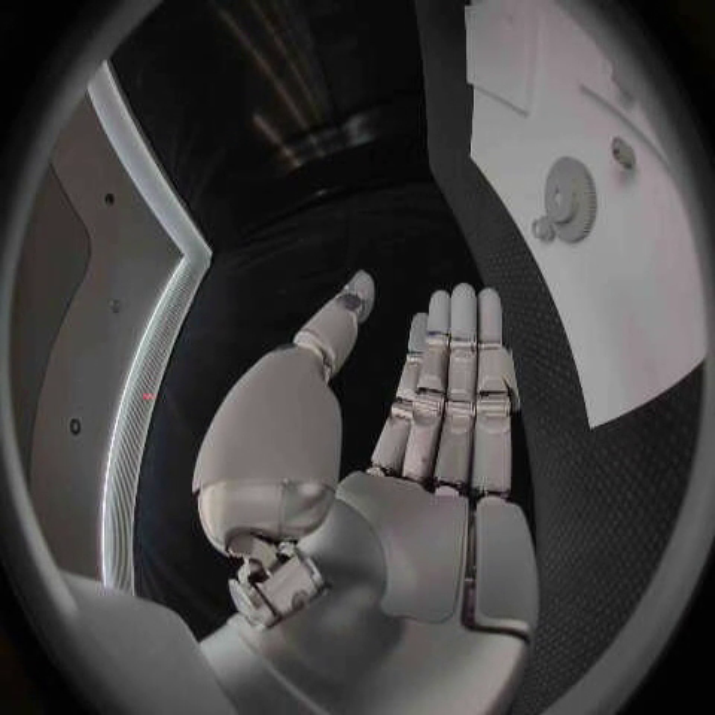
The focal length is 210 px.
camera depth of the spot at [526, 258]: 17.1 centimeters.
